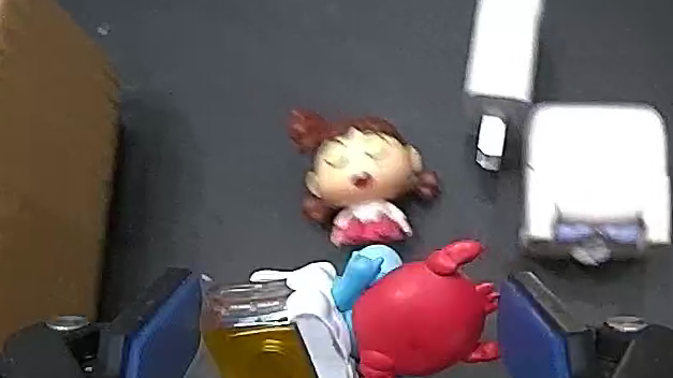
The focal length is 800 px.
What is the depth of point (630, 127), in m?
0.219
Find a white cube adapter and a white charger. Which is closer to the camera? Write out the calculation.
White cube adapter: at (595, 185), depth: about 21.3 cm
White charger: at (503, 51), depth: about 24.5 cm
Depths: 21.3 < 24.5
Closer: white cube adapter
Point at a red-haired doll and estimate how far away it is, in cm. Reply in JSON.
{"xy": [363, 174], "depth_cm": 23.8}
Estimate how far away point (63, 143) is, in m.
0.226
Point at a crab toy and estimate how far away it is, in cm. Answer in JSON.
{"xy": [419, 325], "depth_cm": 12.8}
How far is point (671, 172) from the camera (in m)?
0.252
